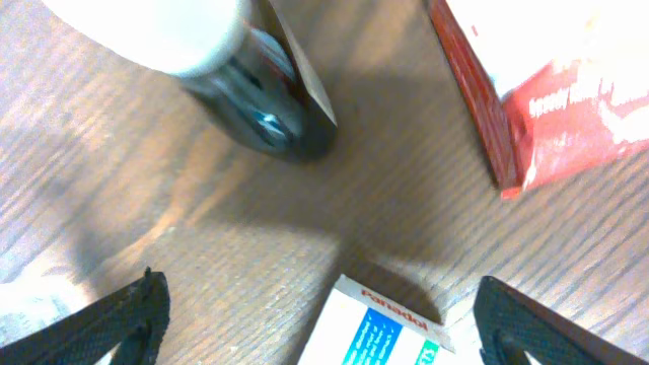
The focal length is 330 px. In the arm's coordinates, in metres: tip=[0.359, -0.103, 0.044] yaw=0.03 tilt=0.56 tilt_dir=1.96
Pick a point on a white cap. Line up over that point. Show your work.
White cap: pixel (166, 28)
Spot straight below the gripper: (344, 274)
Error right in the image: about -0.016 m
Error up in the image: about 0.057 m
Image right, in the arm's axes = (cos(yaw), sin(yaw)) = (cos(0.03), sin(0.03)) = (1.000, 0.030)
Image up, in the arm's axes = (-sin(yaw), cos(yaw)) = (-0.030, 1.000)
Move = error right * image right + error up * image up = -0.016 * (1.000, 0.030) + 0.057 * (-0.030, 1.000) = (-0.018, 0.057) m
Target = tip + move = (0.359, -0.103) + (-0.018, 0.057) = (0.341, -0.046) m
Length of the move = sqrt((-0.018)^2 + 0.057^2) = 0.060 m
Lined up to begin with (within 0.02 m)? 0.060 >= 0.02, so no
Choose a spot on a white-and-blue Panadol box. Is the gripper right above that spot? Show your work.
White-and-blue Panadol box: pixel (390, 333)
Spot straight below the gripper: (344, 274)
Error right in the image: about 0.019 m
Error up in the image: about -0.019 m
Image right, in the arm's axes = (cos(yaw), sin(yaw)) = (cos(0.03), sin(0.03)) = (1.000, 0.030)
Image up, in the arm's axes = (-sin(yaw), cos(yaw)) = (-0.030, 1.000)
Move = error right * image right + error up * image up = 0.019 * (1.000, 0.030) + (-0.019) * (-0.030, 1.000) = (0.020, -0.018) m
Target = tip + move = (0.359, -0.103) + (0.020, -0.018) = (0.379, -0.121) m
Length of the move = sqrt(0.020^2 + (-0.018)^2) = 0.027 m
Lined up (within 0.02 m)? 0.027 >= 0.02, so no
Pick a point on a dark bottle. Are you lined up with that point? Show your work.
Dark bottle: pixel (266, 101)
Spot straight below the gripper: (344, 274)
Error right in the image: about -0.011 m
Error up in the image: about 0.054 m
Image right, in the arm's axes = (cos(yaw), sin(yaw)) = (cos(0.03), sin(0.03)) = (1.000, 0.030)
Image up, in the arm's axes = (-sin(yaw), cos(yaw)) = (-0.030, 1.000)
Move = error right * image right + error up * image up = -0.011 * (1.000, 0.030) + 0.054 * (-0.030, 1.000) = (-0.013, 0.054) m
Target = tip + move = (0.359, -0.103) + (-0.013, 0.054) = (0.346, -0.049) m
Length of the move = sqrt((-0.013)^2 + 0.054^2) = 0.056 m
Lined up (within 0.02 m)? 0.056 >= 0.02, so no
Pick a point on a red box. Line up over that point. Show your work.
Red box: pixel (527, 91)
Spot straight below the gripper: (344, 274)
Error right in the image: about 0.065 m
Error up in the image: about 0.065 m
Image right, in the arm's axes = (cos(yaw), sin(yaw)) = (cos(0.03), sin(0.03)) = (1.000, 0.030)
Image up, in the arm's axes = (-sin(yaw), cos(yaw)) = (-0.030, 1.000)
Move = error right * image right + error up * image up = 0.065 * (1.000, 0.030) + 0.065 * (-0.030, 1.000) = (0.063, 0.067) m
Target = tip + move = (0.359, -0.103) + (0.063, 0.067) = (0.422, -0.036) m
Length of the move = sqrt(0.063^2 + 0.067^2) = 0.092 m
Lined up to begin with (within 0.02 m)? 0.092 >= 0.02, so no
